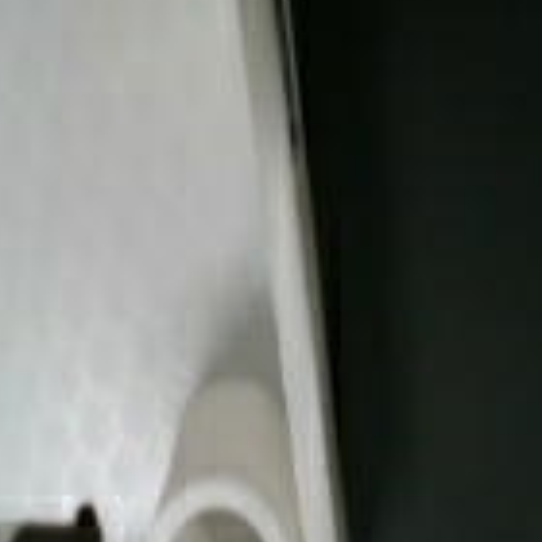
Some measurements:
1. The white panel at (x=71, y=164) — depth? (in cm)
~14.6 centimetres.
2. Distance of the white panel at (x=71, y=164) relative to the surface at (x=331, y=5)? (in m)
~0.064 metres.
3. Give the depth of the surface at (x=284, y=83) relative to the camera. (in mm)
~110 millimetres.
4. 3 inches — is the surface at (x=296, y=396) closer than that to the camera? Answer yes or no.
No.
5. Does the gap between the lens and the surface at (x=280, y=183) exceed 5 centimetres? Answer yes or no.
Yes.
